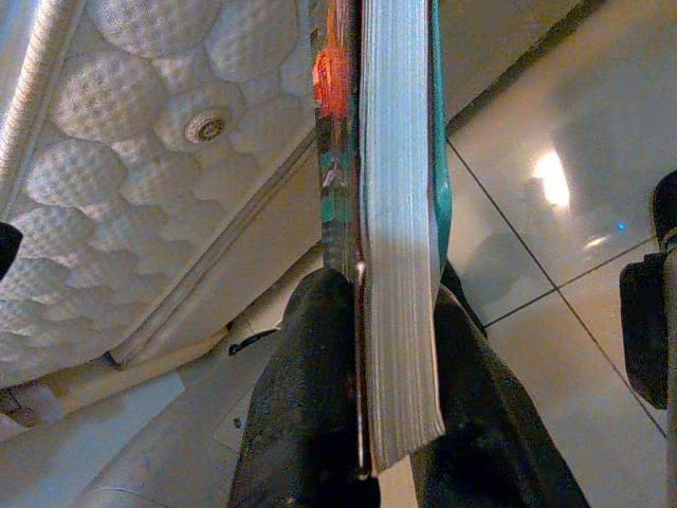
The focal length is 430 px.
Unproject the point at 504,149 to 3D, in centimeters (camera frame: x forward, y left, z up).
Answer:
(57.5, -22.3, 13.5)

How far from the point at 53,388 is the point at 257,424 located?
76.7 cm

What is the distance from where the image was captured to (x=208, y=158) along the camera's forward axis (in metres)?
0.344

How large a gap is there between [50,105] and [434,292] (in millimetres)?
268

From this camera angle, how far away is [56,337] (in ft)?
1.650

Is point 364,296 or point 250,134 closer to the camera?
point 364,296

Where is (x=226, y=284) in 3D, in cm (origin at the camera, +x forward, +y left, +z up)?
(65.3, 17.2, -5.3)

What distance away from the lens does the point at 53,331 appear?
19.20 inches

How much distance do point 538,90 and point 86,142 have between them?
51.0 cm

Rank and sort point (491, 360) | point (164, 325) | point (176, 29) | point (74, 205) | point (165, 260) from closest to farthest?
point (491, 360) < point (176, 29) < point (74, 205) < point (165, 260) < point (164, 325)

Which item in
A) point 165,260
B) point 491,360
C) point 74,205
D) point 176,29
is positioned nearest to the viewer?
point 491,360

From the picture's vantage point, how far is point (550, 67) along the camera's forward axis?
52.3 cm

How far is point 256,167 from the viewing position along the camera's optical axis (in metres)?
0.390

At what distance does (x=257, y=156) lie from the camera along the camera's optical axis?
373 mm

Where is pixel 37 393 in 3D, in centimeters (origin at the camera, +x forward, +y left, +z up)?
(63.9, 45.3, -21.5)

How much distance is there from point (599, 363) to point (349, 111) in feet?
2.062

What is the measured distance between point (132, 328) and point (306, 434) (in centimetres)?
64.3

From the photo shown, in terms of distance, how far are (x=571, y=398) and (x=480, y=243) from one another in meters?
0.249

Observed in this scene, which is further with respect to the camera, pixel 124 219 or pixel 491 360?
pixel 124 219

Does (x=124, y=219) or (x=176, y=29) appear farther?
(x=124, y=219)

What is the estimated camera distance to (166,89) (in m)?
0.267

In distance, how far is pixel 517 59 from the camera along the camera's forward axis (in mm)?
530

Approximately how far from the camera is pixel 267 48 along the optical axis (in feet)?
0.893
